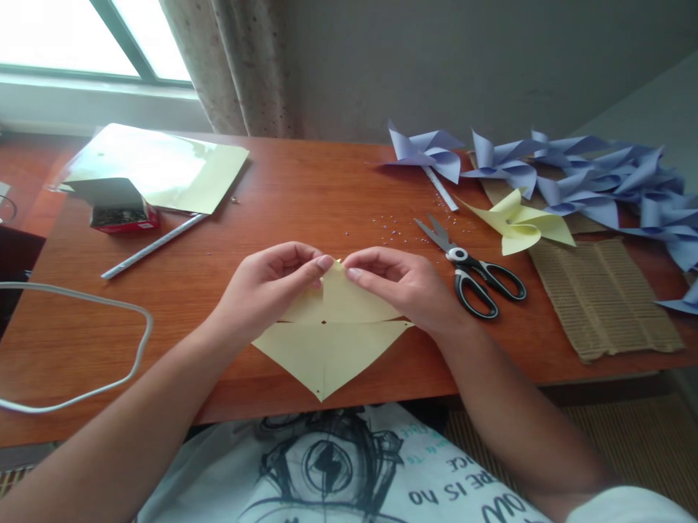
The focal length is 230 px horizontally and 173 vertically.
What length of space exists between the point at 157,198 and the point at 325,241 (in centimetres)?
22.2

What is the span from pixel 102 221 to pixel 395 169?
0.406 m

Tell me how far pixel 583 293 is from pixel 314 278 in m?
0.405

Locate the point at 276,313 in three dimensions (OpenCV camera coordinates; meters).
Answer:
(-0.057, 0.054, 0.177)

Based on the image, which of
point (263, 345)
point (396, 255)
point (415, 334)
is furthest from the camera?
point (415, 334)

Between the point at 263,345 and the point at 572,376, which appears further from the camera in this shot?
the point at 572,376

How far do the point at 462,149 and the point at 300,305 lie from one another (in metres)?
0.453

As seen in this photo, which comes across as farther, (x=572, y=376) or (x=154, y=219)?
(x=572, y=376)

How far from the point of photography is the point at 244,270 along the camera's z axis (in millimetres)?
182

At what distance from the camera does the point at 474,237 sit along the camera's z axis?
14.29 inches

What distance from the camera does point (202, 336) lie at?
16.6 centimetres

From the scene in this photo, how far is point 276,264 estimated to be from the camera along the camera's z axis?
0.199 metres

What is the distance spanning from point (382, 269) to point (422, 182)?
0.238 metres

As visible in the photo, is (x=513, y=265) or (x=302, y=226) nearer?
(x=302, y=226)

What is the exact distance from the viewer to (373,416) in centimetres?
30.2

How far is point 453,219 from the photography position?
0.367 meters

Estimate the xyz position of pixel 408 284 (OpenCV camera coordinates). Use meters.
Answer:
(0.050, 0.027, 0.201)

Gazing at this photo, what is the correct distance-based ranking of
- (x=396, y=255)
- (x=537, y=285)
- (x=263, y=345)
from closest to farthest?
(x=396, y=255)
(x=263, y=345)
(x=537, y=285)

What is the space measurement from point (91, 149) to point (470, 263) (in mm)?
541

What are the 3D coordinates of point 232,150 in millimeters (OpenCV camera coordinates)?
(-165, -209, 310)

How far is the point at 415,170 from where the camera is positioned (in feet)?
1.278

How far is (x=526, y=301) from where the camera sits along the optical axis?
0.336m

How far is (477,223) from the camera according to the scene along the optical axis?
0.370m
